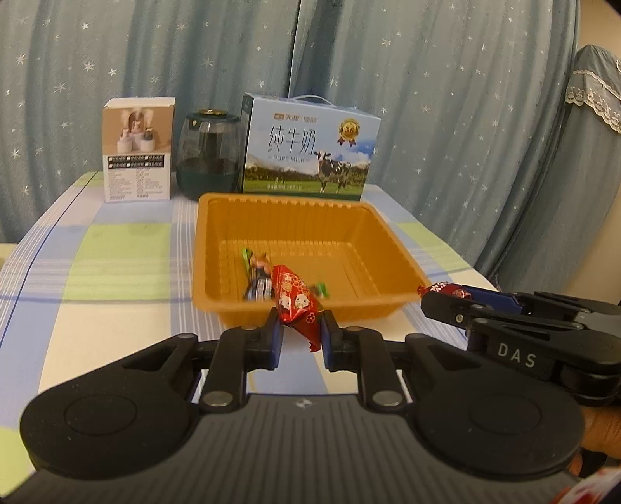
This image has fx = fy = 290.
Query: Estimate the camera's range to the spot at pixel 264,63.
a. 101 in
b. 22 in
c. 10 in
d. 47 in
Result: b
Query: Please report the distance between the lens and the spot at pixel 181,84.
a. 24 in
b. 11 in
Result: a
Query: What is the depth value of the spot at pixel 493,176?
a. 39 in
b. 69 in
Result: a
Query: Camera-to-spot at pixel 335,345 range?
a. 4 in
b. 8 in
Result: a
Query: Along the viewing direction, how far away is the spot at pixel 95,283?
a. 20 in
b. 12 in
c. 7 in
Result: b
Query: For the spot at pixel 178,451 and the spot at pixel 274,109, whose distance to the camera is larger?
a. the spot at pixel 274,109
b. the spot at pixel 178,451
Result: a
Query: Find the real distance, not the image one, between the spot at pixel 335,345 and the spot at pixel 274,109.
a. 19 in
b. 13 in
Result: a
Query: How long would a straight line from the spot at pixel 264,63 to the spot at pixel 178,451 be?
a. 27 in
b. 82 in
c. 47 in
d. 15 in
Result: a
